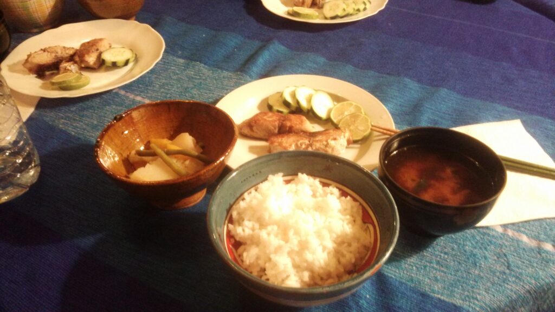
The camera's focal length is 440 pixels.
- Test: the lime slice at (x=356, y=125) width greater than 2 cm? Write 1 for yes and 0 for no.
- 1
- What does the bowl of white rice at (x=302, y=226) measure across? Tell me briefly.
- 15.1 cm or so.
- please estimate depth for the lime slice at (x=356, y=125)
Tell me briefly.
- The depth is 46.6 cm.
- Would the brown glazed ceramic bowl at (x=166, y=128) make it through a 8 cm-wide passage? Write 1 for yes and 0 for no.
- 0
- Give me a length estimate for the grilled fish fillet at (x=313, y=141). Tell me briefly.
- Around 8.6 cm, longest side.
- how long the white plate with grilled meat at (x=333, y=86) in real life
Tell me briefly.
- It's about 20.7 cm long.
